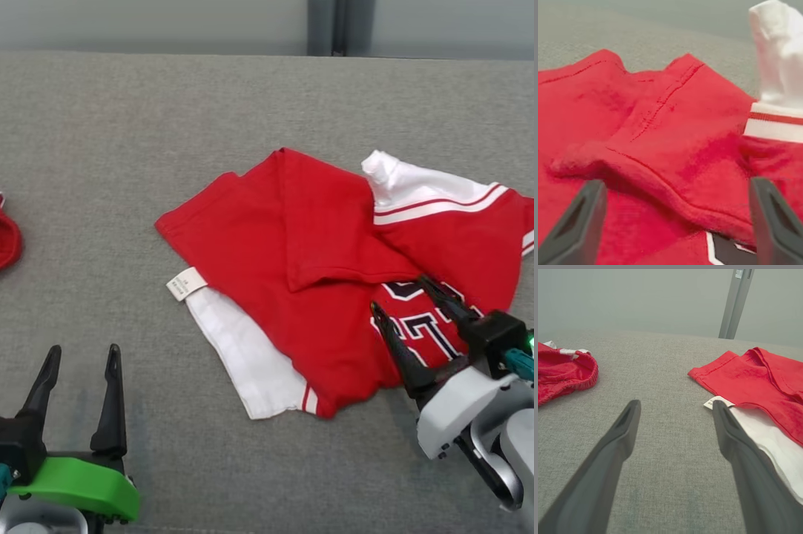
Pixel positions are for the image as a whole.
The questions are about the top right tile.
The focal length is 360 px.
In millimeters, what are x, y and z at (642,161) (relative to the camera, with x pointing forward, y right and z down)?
(176, -14, 14)

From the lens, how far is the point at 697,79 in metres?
0.262

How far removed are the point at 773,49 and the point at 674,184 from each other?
0.083 meters

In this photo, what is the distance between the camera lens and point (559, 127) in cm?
24.1

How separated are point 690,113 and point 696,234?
0.092 metres

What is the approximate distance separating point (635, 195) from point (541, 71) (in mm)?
203

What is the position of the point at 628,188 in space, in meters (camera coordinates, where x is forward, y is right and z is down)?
(0.182, -0.022, 0.029)

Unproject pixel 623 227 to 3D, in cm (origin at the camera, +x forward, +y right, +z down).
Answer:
(16.9, -2.3, 4.5)

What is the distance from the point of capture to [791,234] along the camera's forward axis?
8.2 centimetres

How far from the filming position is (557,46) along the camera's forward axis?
0.383 meters

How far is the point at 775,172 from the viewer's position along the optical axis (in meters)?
0.170

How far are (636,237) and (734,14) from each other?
2.025ft

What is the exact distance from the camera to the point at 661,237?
0.167 meters

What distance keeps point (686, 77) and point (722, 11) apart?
0.494 meters

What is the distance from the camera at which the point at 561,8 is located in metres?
0.506

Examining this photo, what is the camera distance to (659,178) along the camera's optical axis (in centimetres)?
17.0

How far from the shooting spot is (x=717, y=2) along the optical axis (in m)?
0.707

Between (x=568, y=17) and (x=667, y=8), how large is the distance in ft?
1.116
